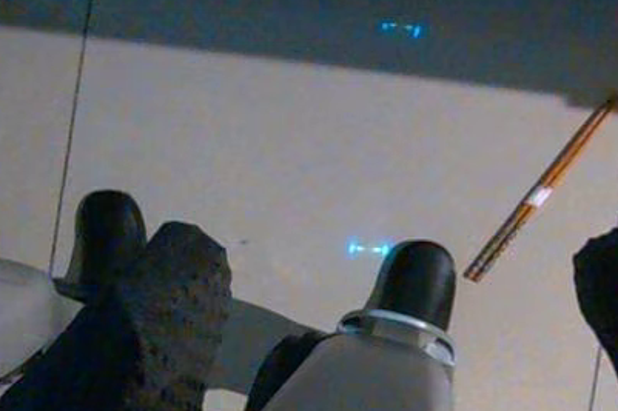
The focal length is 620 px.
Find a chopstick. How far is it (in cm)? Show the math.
Location: (572, 150)
Edges: (470, 279), (617, 97)
Size in pixels = sqrt((617 - 470)**2 + (279 - 97)**2) = 234 px
True size ~ 22.5 cm
Distance from the camera = focal length * true size / size in pixels = 620 * 22.5 / 234 = 59.6 cm
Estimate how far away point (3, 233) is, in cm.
65.5
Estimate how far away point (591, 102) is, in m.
0.591
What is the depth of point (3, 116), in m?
0.660
